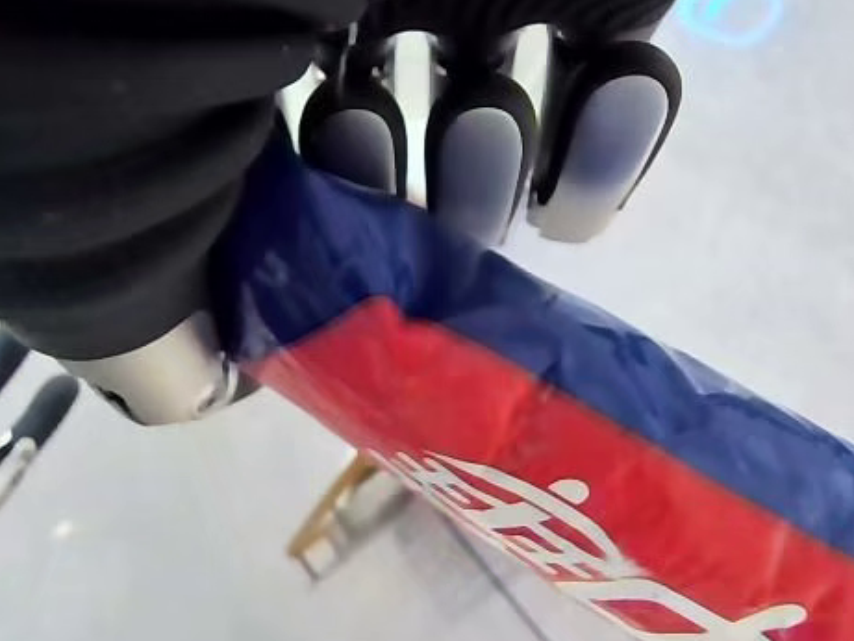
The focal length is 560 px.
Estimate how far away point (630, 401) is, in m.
0.07
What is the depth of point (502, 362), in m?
0.07
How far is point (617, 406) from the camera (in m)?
0.07
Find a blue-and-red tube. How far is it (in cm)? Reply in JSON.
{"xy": [614, 488], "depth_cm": 7.3}
